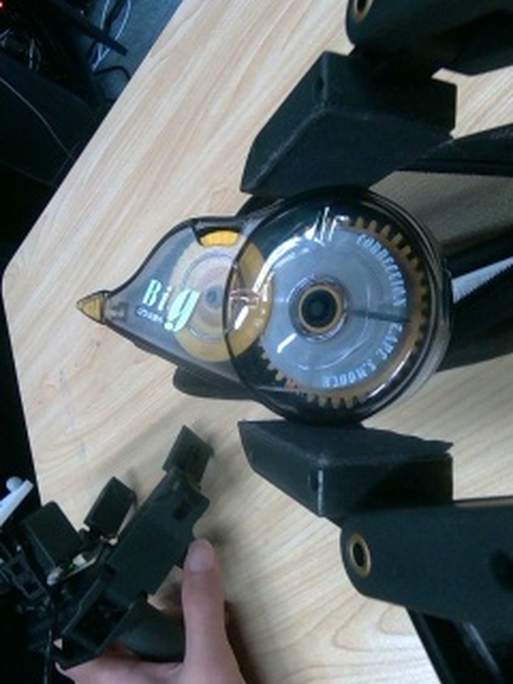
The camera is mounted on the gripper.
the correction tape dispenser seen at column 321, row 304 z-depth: 8.7 centimeters
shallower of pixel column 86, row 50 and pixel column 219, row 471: Pixel column 219, row 471
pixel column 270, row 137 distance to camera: 8.6 centimeters
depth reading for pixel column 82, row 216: 45.7 centimeters
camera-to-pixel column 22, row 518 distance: 22.7 centimeters
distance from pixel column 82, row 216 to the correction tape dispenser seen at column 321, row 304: 42.8 centimeters
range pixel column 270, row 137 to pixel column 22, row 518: 22.3 centimeters
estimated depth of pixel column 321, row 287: 8.7 centimeters
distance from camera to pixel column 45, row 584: 21.5 centimeters
